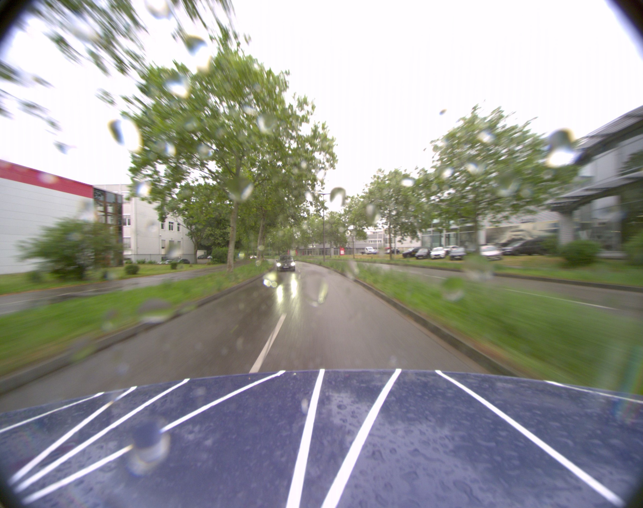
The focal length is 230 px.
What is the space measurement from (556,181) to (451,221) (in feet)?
26.8

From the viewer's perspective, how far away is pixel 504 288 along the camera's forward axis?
9.64 m

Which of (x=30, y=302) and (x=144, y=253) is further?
(x=144, y=253)

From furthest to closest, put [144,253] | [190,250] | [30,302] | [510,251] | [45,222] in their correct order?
1. [190,250]
2. [144,253]
3. [510,251]
4. [45,222]
5. [30,302]

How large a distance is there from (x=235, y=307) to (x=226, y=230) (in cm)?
4963

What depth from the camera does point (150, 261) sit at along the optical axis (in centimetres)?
3527

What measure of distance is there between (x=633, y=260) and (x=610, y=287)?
7.07 metres

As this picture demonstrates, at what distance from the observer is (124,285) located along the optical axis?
1266cm

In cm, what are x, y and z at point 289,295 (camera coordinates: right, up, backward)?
(-133, -158, -906)

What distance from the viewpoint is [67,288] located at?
10911mm

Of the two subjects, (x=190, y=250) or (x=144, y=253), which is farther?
(x=190, y=250)

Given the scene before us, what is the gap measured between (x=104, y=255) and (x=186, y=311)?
11.6 metres

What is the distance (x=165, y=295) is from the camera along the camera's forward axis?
918 cm

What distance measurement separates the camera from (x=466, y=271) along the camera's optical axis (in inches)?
608

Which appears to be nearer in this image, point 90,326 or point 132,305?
point 90,326

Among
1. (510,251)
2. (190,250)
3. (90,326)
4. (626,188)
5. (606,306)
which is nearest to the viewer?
(90,326)

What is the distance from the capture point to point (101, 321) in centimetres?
554

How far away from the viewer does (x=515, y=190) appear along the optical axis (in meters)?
12.5

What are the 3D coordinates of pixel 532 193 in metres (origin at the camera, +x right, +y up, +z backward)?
(11.64, 3.51, -12.54)

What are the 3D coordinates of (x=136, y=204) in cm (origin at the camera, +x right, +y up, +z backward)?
(-3242, 911, -3922)

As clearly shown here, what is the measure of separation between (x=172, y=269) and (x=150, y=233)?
2673 cm

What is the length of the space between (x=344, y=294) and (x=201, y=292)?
5937 millimetres

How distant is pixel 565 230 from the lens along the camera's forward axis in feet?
85.8
